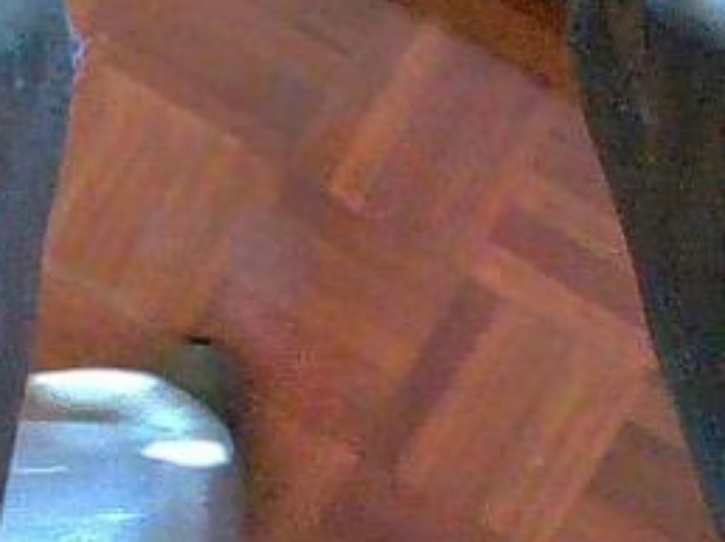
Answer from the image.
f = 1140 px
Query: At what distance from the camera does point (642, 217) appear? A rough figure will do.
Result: roughly 9 centimetres
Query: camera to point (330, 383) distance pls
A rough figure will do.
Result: roughly 72 centimetres
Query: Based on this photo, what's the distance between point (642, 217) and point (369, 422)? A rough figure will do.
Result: roughly 64 centimetres
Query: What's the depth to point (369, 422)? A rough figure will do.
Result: roughly 72 centimetres
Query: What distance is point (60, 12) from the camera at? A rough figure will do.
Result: roughly 9 centimetres
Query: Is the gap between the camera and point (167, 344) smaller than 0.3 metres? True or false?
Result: false
